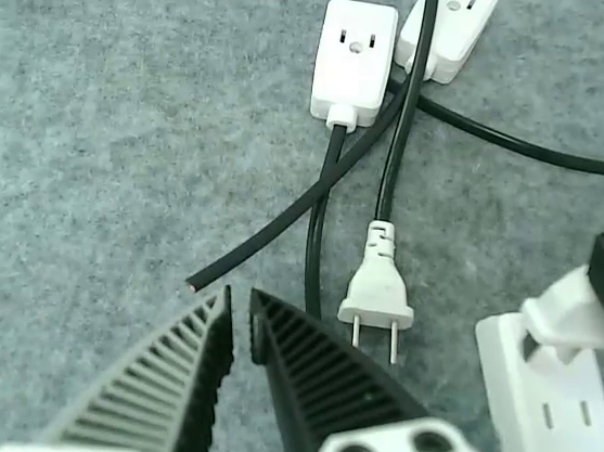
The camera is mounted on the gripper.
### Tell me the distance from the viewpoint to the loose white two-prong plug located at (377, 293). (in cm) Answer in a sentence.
The range from the camera to the loose white two-prong plug located at (377, 293) is 14.8 centimeters.

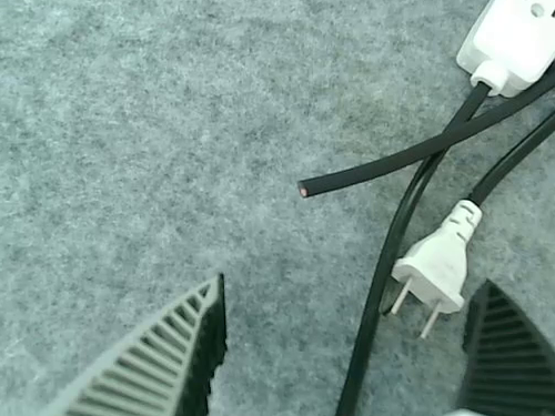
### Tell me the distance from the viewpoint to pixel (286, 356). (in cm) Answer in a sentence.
The range from the camera to pixel (286, 356) is 15.0 centimeters.

